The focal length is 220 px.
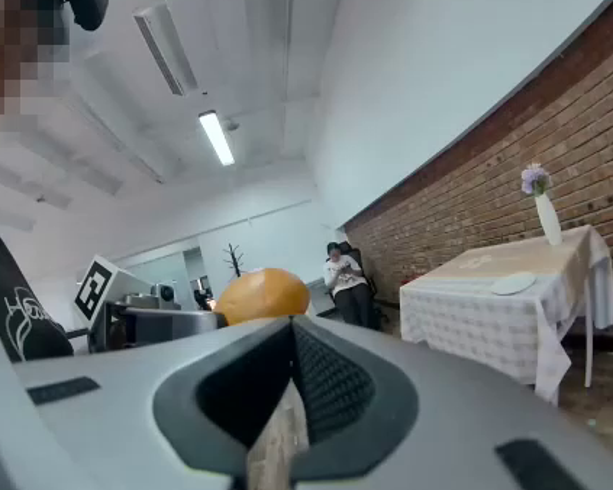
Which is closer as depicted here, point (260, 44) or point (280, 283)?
point (280, 283)

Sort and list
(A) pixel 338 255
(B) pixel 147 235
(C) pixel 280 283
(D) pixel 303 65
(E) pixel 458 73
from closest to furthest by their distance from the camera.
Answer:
(C) pixel 280 283 → (E) pixel 458 73 → (D) pixel 303 65 → (A) pixel 338 255 → (B) pixel 147 235

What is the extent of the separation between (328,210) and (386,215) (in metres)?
1.64

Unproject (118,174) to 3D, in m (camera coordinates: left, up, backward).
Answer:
(3.735, 1.272, -3.314)

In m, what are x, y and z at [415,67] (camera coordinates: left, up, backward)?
(-0.756, 1.147, -1.097)

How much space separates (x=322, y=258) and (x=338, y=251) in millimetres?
908

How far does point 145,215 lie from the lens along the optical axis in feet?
12.36

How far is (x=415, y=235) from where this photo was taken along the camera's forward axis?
2.10 m

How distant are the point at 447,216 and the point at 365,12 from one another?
5.909 ft

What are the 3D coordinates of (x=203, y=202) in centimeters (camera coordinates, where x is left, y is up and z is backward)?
(199.1, 79.1, -390.6)

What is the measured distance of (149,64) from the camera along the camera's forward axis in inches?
59.74

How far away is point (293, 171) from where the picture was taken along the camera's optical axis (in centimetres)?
413.2

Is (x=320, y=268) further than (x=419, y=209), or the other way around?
(x=320, y=268)

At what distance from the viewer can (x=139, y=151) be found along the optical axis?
268.2cm

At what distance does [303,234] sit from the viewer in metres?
4.01

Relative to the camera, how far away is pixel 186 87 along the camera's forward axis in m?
1.51

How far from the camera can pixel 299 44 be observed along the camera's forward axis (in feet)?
5.68

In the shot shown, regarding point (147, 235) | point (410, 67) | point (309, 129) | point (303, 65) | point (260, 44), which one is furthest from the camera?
point (147, 235)

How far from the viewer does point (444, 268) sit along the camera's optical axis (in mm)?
1208

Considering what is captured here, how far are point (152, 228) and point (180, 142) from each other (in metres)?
1.84

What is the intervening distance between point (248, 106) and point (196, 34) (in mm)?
1602

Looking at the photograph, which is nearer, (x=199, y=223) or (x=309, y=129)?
(x=309, y=129)

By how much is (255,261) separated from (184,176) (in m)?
2.30
